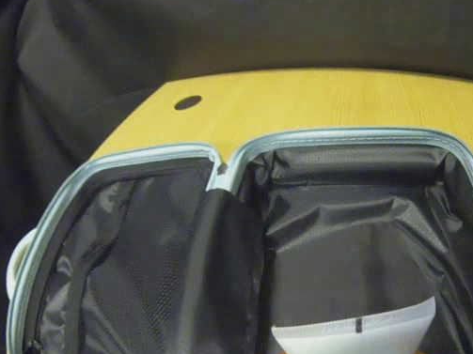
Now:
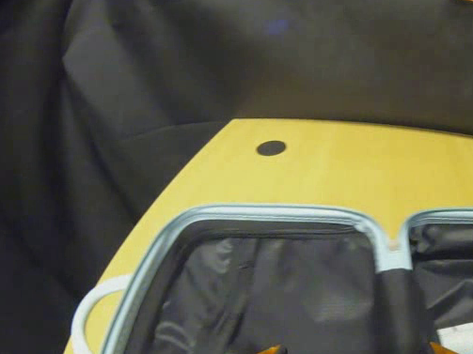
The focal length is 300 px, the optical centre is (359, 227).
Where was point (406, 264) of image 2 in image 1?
[228, 184]
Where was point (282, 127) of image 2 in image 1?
[205, 83]
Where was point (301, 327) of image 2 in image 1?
[145, 250]
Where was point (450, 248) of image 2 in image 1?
[311, 173]
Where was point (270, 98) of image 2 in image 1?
[192, 59]
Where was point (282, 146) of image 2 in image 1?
[198, 99]
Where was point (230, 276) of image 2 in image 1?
[112, 214]
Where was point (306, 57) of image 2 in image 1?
[216, 18]
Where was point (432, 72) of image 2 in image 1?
[337, 13]
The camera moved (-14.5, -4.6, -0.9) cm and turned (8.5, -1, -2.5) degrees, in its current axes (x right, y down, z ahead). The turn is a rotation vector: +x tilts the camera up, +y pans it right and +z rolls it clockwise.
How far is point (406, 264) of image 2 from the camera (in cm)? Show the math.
Match in image 1: (228, 184)
Lens distortion: too large to triangulate
Depth by eye ~ 25.2 cm
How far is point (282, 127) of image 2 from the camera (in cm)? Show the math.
Match in image 1: (205, 83)
Lens distortion: too large to triangulate
Depth by eye ~ 56.3 cm
